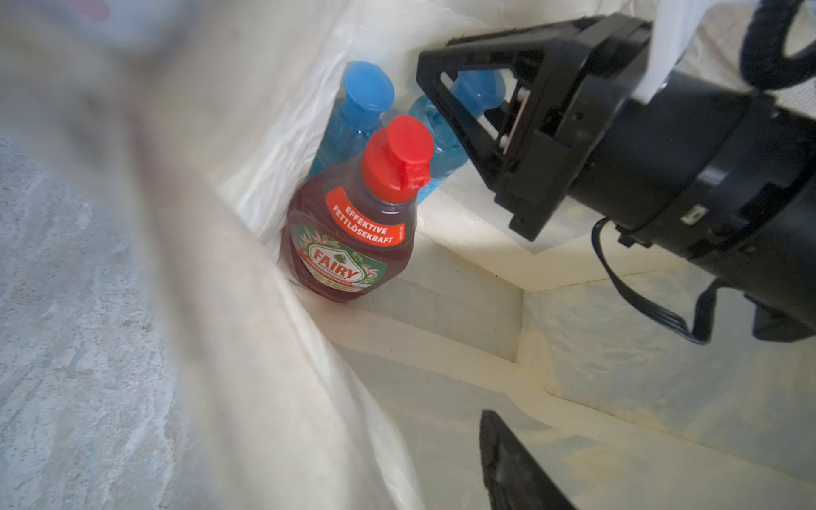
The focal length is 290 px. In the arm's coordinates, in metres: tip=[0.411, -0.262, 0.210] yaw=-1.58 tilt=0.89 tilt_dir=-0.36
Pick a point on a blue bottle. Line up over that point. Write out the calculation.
Blue bottle: pixel (355, 110)
Spot straight below the gripper: (322, 389)
Gap right in the image ≈ -0.016 m (as if seen from straight overhead; perspective puts the point's pixel right of the landing spot)
Gap up in the image ≈ 0.148 m
Image right, in the arm's axes = (cos(yaw), sin(yaw)) = (cos(-1.58), sin(-1.58)) = (-0.009, -1.000)
Image up, in the arm's axes = (-sin(yaw), cos(yaw)) = (1.000, -0.009)
Move = gap right × image right + gap up × image up = -0.016 × (-0.009, -1.000) + 0.148 × (1.000, -0.009) = (0.148, 0.015) m
Goal = tip + move = (0.411, -0.262) + (0.148, 0.015) = (0.559, -0.247) m
Distance to move = √(0.148² + 0.015²) = 0.149 m
Lined up before moving (within 0.02 m)? 0.149 ≥ 0.02, so no
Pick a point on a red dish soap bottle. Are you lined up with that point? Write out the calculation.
Red dish soap bottle: pixel (354, 239)
Spot straight below the gripper: (322, 389)
Gap right in the image ≈ -0.010 m (as if seen from straight overhead; perspective puts the point's pixel right of the landing spot)
Gap up in the image ≈ 0.079 m
Image right, in the arm's axes = (cos(yaw), sin(yaw)) = (cos(-1.58), sin(-1.58)) = (-0.009, -1.000)
Image up, in the arm's axes = (-sin(yaw), cos(yaw)) = (1.000, -0.009)
Move = gap right × image right + gap up × image up = -0.010 × (-0.009, -1.000) + 0.079 × (1.000, -0.009) = (0.079, 0.009) m
Goal = tip + move = (0.411, -0.262) + (0.079, 0.009) = (0.490, -0.253) m
Distance to move = √(0.079² + 0.009²) = 0.080 m
Lined up (within 0.02 m)? 0.080 ≥ 0.02, so no
